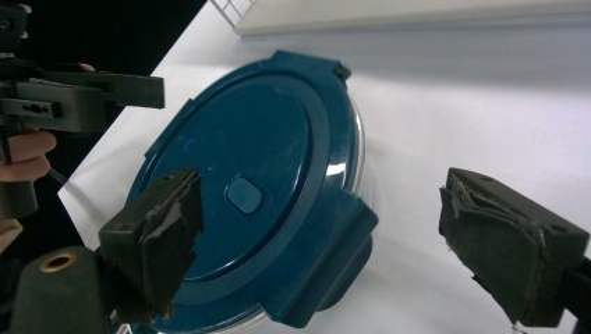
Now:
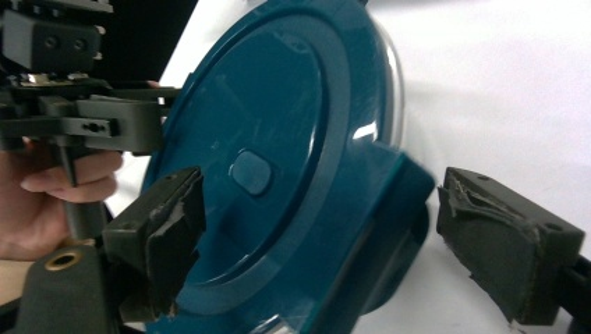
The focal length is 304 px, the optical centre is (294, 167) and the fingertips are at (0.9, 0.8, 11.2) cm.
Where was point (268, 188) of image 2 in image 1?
[258, 210]
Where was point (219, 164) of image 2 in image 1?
[216, 184]
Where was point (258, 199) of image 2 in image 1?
[249, 217]
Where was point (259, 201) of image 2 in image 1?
[250, 218]
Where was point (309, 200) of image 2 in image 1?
[290, 222]
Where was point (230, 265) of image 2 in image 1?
[219, 266]
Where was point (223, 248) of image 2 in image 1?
[212, 253]
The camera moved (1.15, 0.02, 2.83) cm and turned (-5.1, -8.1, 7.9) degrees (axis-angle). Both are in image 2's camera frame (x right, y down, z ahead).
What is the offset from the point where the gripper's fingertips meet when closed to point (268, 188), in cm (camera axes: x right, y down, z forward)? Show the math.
Same point in image 1: (258, 210)
Lens distortion: small
With the camera's turn undone = (258, 210) rotated by (5.1, 8.1, -7.9) degrees = (305, 184)
Disparity in x = 305 - 268 = 37 px
Pixels from centre = 305 - 294 = 11 px
Depth = (focal length * move right - pixels from centre * move ahead) / disparity = (304 * 1.15 - 11 * 2.83) / 37 = (349.6 - 31.13) / 37 = 318.47 / 37 = 8.6 cm
Right of the camera = (x - centre x) * depth / focal length = (268 - 294) * 8.6 / 304 = -0.7 cm
Down from the camera = (y - centre y) * depth / focal length = (188 - 167) * 8.6 / 304 = 0.6 cm
Offset = (right, down, depth) - fingertips = (-0.7, 0.6, 8.6) - (0.9, 0.8, 11.2) = (-1.6, -0.2, -2.6) cm
Between the fingers? yes
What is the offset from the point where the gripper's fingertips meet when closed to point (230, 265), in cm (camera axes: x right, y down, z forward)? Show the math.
Same point in image 1: (219, 266)
Lens distortion: small
With the camera's turn undone = (219, 266) rotated by (5.1, 8.1, -7.9) degrees = (276, 241)
Disparity in x = 276 - 230 = 46 px
Pixels from centre = 276 - 294 = -18 px
Depth = (focal length * move right - pixels from centre * move ahead) / disparity = (304 * 1.15 - (-18) * 2.83) / 46 = (349.6 - (-50.94)) / 46 = 400.54 / 46 = 8.7 cm
Right of the camera = (x - centre x) * depth / focal length = (230 - 294) * 8.7 / 304 = -1.8 cm
Down from the camera = (y - centre y) * depth / focal length = (265 - 167) * 8.7 / 304 = 2.8 cm
Offset = (right, down, depth) - fingertips = (-1.8, 2.8, 8.7) - (0.9, 0.8, 11.2) = (-2.7, 2.0, -2.5) cm
Between the fingers? maybe
